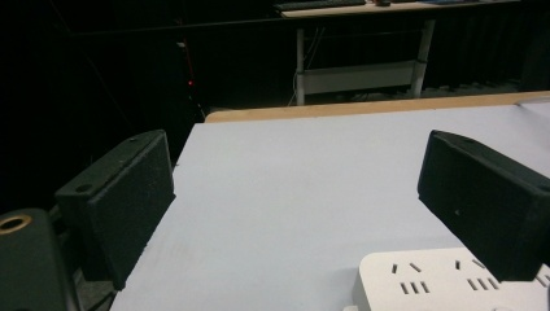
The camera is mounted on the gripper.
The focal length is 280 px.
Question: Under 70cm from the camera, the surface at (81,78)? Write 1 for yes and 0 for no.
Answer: 0

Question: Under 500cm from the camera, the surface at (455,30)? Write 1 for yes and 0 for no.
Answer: 1

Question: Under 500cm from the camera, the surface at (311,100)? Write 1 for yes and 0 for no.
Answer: 1

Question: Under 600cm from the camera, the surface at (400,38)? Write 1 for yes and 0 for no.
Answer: 1

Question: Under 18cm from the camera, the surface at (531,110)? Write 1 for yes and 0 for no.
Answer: 0

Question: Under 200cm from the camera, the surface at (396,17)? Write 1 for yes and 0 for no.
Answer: 1

